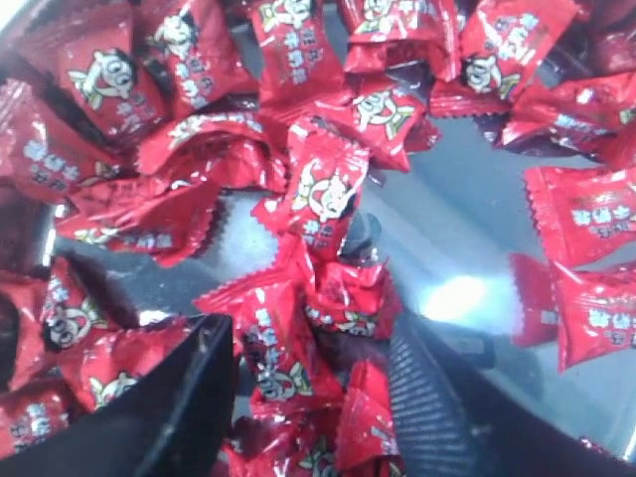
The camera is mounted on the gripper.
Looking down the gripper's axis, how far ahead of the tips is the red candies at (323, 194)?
About 0.8 inches
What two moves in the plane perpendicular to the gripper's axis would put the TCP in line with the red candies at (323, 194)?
Right by 0.1 inches, up by 1.3 inches
